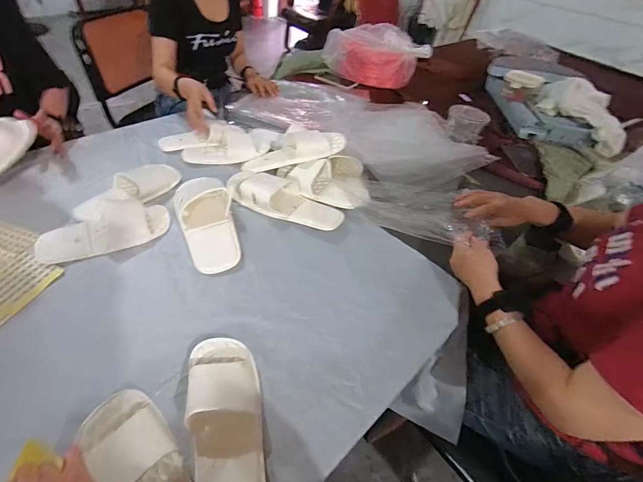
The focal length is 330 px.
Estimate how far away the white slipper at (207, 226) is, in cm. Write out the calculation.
Edges: (195, 178), (222, 272)
Actual size across the line of sight ≈ 20.5 cm
Apparent size = √((222 − 195)² + (272 − 178)²) = 98 px
Depth = focal length × actual size ÷ apparent size = 330 × 20.5 ÷ 98 = 69.0 cm
